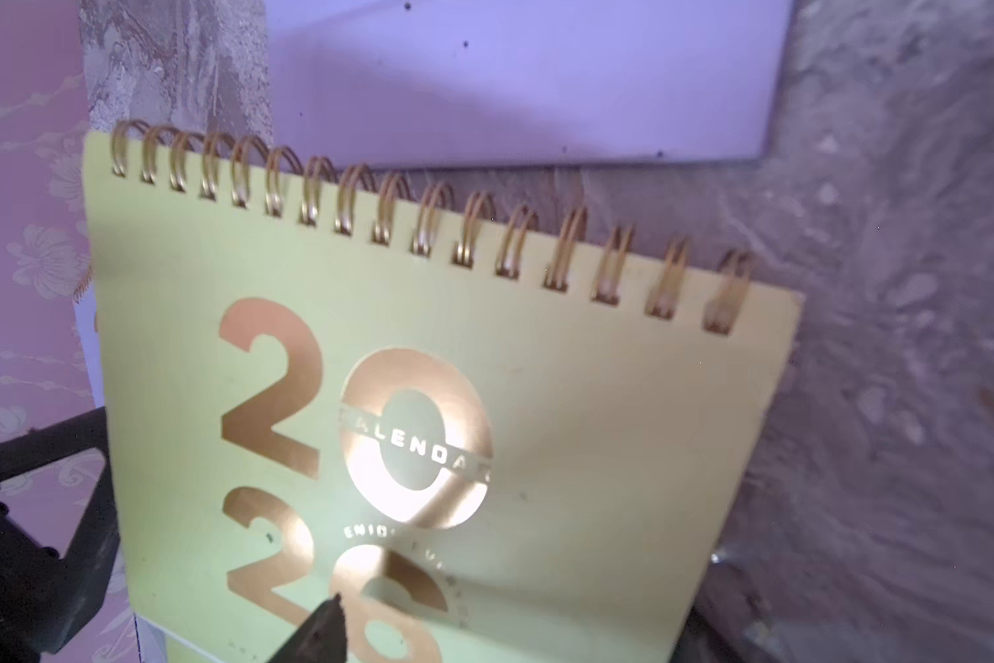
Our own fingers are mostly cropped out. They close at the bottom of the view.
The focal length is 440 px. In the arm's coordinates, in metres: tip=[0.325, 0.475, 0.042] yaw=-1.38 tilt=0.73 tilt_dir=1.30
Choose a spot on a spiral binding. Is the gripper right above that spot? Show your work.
Spiral binding: at (721, 306)
Where the gripper would land: (498, 624)
Offset right in the image ≈ 0.038 m
Offset up in the image ≈ 0.064 m
Image right, in the arm's axes = (cos(yaw), sin(yaw)) = (cos(-1.38), sin(-1.38)) = (0.190, -0.982)
Image up, in the arm's axes = (-sin(yaw), cos(yaw)) = (0.982, 0.190)
Move = offset right × image right + offset up × image up = 0.038 × (0.190, -0.982) + 0.064 × (0.982, 0.190) = (0.070, -0.025) m
Target = tip + move = (0.325, 0.475) + (0.070, -0.025) = (0.395, 0.450) m
Length of the move = √(0.070² + (-0.025)²) = 0.074 m
Lined up (within 0.02 m)? 0.074 ≥ 0.02, so no
